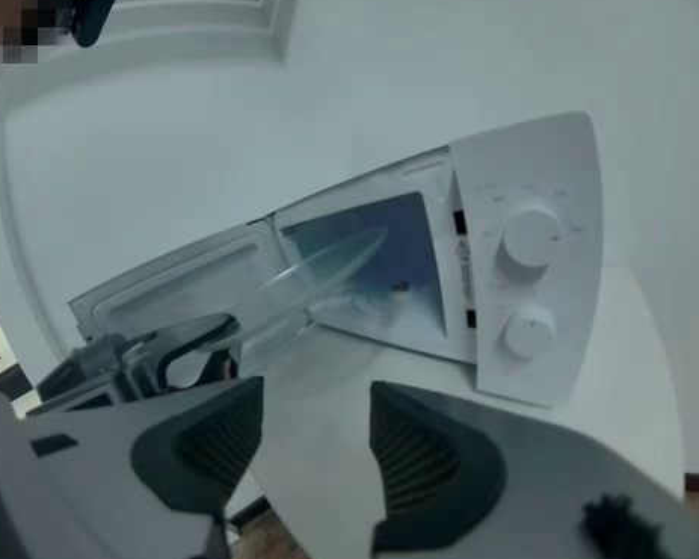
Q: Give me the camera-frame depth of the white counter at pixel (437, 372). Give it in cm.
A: 27.0 centimeters
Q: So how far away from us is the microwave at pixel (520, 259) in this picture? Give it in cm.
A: 12.9 centimeters
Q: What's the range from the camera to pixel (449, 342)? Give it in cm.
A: 25.5 centimeters
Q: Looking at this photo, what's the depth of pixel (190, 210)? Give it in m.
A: 0.482 meters
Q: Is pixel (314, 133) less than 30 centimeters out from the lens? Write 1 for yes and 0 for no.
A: 0
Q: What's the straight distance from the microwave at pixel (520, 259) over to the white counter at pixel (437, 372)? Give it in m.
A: 0.189 meters
